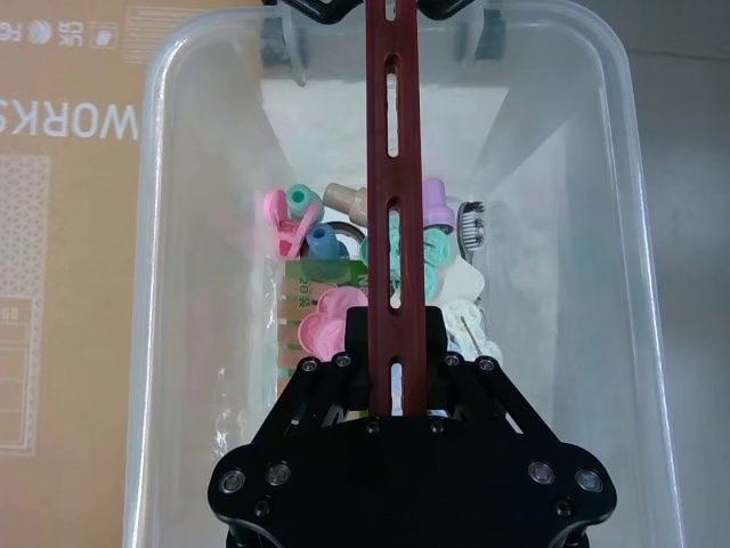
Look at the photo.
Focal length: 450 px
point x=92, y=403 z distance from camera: 480 mm.
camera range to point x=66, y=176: 479 mm.
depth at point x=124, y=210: 480 mm.
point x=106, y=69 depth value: 479 mm.
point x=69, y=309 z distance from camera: 480 mm.
